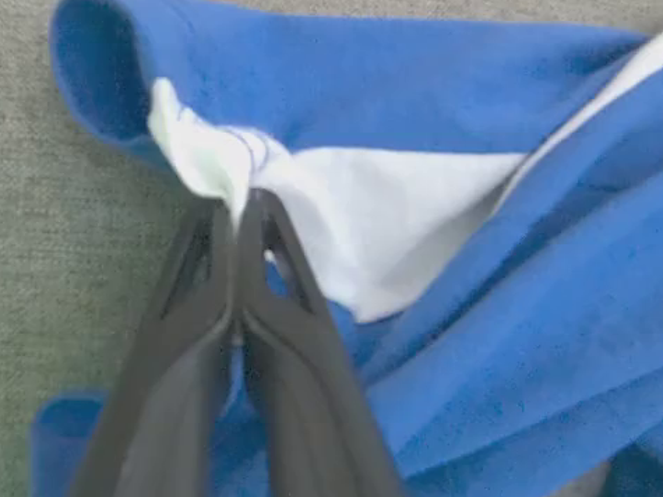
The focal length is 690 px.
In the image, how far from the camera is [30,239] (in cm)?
11.3

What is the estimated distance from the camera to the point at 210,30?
119mm

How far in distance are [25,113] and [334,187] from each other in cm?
6.0

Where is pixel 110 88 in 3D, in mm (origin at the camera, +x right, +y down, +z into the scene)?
(-39, -28, 114)

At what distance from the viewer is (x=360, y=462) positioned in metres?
0.066

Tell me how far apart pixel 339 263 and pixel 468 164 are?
0.115 ft

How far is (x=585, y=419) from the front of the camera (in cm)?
13.9

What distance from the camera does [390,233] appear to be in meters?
0.138

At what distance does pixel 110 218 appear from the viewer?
120 mm

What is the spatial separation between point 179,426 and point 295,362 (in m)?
0.014

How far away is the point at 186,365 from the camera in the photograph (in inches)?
2.92

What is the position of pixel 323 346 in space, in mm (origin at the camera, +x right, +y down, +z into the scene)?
(-1, 11, 77)

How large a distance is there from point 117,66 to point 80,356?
0.052m

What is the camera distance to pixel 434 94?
0.144 metres

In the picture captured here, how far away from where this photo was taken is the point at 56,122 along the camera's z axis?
11.6cm

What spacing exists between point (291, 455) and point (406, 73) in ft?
0.317

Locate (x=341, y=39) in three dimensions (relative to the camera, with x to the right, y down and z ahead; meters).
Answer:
(0.002, -0.044, 0.141)
